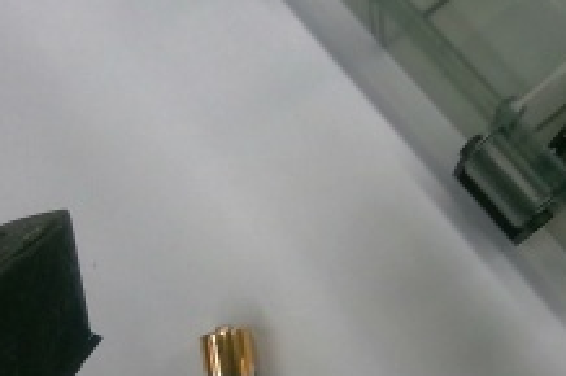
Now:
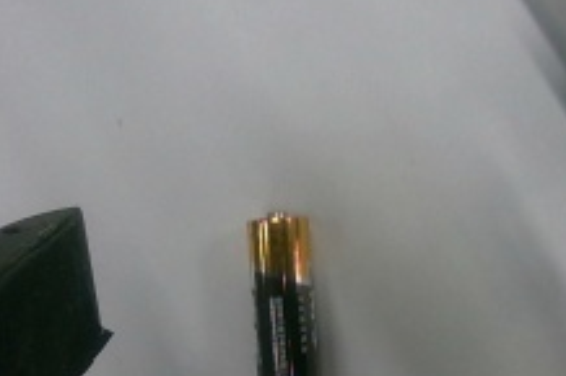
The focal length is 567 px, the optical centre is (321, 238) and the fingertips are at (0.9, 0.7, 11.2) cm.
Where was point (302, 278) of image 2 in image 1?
out of view
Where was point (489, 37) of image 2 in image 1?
[382, 173]
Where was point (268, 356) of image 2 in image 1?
out of view
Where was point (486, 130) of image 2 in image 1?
[389, 244]
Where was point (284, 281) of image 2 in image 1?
out of view
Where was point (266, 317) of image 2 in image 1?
out of view
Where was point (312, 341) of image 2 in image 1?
out of view
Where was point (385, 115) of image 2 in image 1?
[307, 240]
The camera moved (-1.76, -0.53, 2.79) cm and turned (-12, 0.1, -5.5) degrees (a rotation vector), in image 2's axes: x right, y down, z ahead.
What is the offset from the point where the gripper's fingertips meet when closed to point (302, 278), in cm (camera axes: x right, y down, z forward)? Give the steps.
Same point in image 1: out of view, so can't triangulate
Depth by eye ~ 12.7 cm
Right of the camera = (x - centre x) * depth / focal length = (302 - 321) * 12.7 / 567 = -0.4 cm
Down from the camera = (y - centre y) * depth / focal length = (278 - 238) * 12.7 / 567 = 0.9 cm
Offset = (right, down, depth) - fingertips = (-0.4, 0.9, 12.7) - (0.9, 0.7, 11.2) = (-1.3, 0.2, 1.5) cm
Between the fingers? maybe
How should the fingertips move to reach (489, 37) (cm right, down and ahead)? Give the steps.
Same point in image 1: (382, 173)
Lens distortion: small
Without the rotation = (382, 173) rotated by (12, -0.1, 5.5) degrees = (396, 55)
Parallax in x = 396 - 489 = -93 px
Pixels from centre = 396 - 321 = 75 px
Depth = (focal length * move right - pixels from centre * move ahead) / parallax = (567 * (-1.76) - 75 * 2.79) / (-93) = (-997.92 - 209.25) / (-93) = -1207.17 / (-93) = 13.0 cm
Right of the camera = (x - centre x) * depth / focal length = (489 - 321) * 13.0 / 567 = 3.9 cm
Down from the camera = (y - centre y) * depth / focal length = (37 - 238) * 13.0 / 567 = -4.6 cm
Offset = (right, down, depth) - fingertips = (3.9, -4.6, 13.0) - (0.9, 0.7, 11.2) = (3.0, -5.3, 1.8) cm
Between the fingers? no
